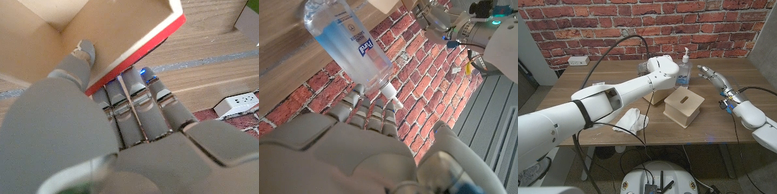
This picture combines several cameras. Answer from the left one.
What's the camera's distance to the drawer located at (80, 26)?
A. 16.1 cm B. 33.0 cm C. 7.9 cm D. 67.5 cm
A
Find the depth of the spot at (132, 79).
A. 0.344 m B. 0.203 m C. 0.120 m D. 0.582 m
C
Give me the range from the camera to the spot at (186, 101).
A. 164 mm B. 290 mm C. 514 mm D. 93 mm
C
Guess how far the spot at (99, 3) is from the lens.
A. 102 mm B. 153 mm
B
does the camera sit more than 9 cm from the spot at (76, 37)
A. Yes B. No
A
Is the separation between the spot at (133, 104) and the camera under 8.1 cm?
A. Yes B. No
B
